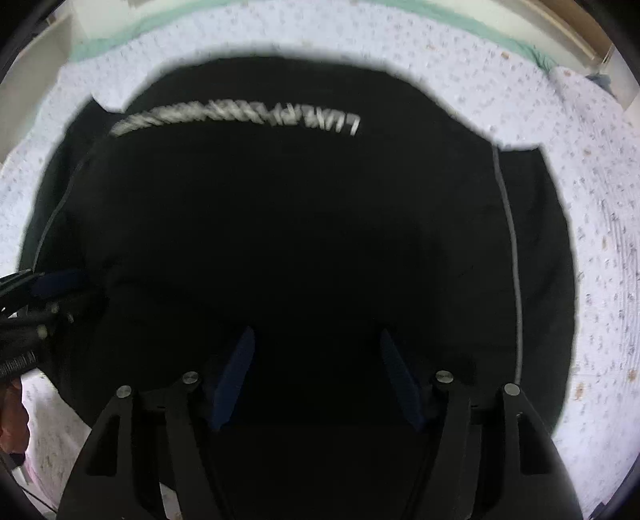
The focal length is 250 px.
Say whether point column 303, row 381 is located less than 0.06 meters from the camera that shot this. No
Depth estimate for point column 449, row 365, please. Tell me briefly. 0.131 meters.
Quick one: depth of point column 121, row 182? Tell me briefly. Depth: 0.120 meters.
